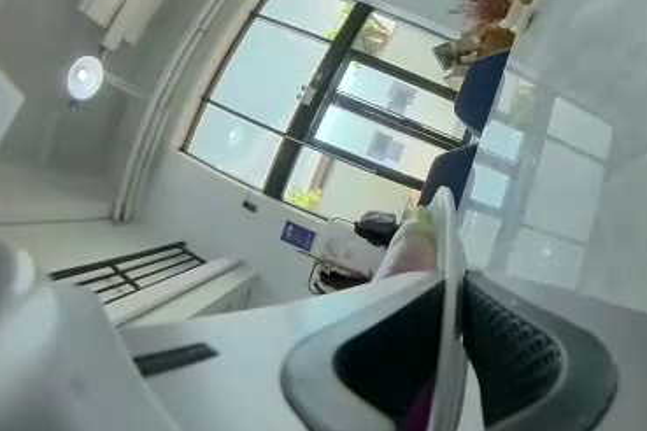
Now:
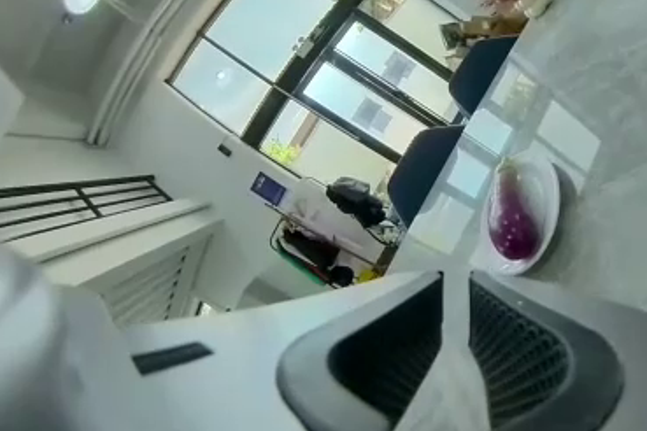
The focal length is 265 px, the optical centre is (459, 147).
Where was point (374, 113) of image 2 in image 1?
[386, 144]
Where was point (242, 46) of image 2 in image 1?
[247, 104]
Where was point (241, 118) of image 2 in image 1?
[259, 172]
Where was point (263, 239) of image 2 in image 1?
[301, 285]
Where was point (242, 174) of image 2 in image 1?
[270, 226]
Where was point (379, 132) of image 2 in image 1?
[395, 162]
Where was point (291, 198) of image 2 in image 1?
[322, 241]
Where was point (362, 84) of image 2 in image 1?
[369, 119]
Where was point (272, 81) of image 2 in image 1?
[283, 132]
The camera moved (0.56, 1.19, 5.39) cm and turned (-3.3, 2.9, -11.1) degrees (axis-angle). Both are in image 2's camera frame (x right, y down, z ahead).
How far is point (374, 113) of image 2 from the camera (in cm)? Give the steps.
Same point in image 1: (386, 144)
Lens distortion: small
Without the rotation = (386, 144) rotated by (3.3, -2.9, 11.1) degrees = (375, 113)
Disparity in x = 375 - 374 = 1 px, too small to triangulate
Estimated depth ~ 385.4 cm
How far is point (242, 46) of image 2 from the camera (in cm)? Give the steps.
Same point in image 1: (247, 104)
Lens distortion: too large to triangulate
Estimated depth ~ 325.0 cm
